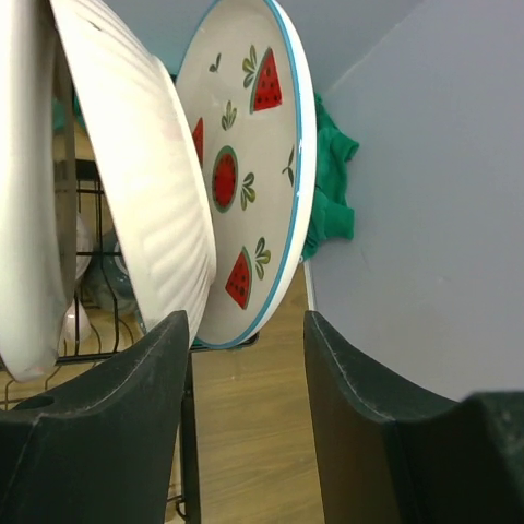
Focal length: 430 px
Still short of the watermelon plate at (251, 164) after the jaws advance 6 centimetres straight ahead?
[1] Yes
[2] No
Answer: 1
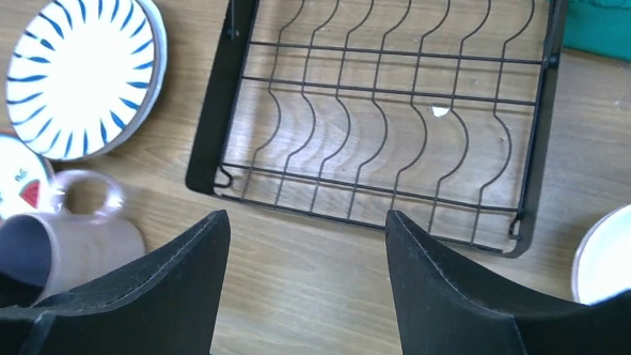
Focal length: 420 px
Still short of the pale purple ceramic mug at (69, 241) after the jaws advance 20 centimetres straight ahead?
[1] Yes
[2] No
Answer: 2
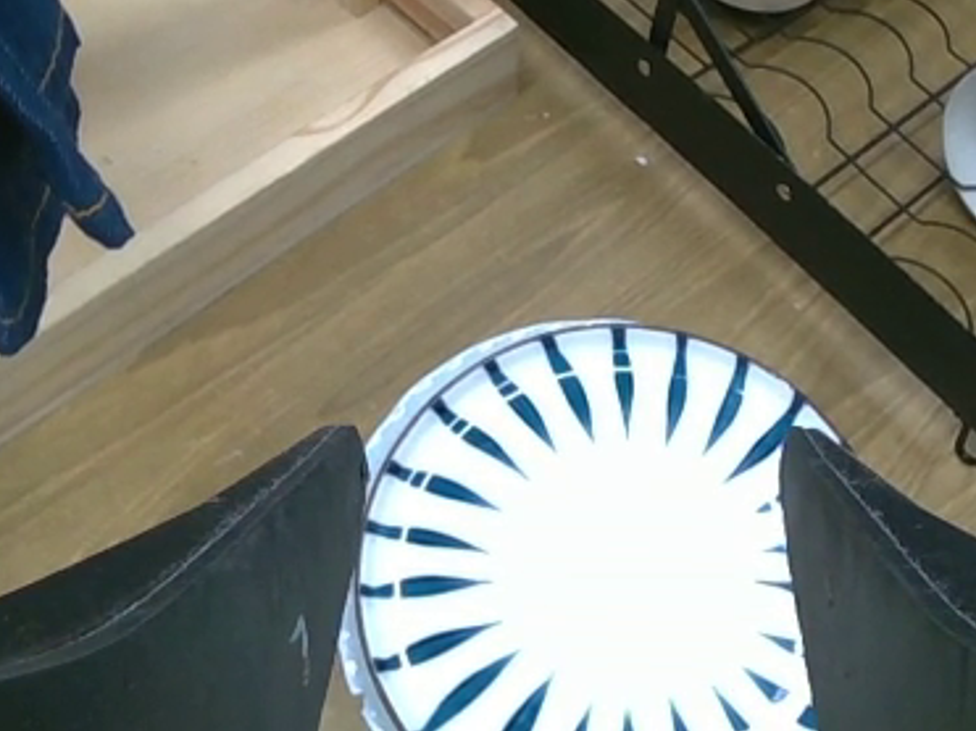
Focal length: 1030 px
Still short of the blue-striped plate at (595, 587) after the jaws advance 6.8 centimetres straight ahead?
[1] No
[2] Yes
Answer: 2
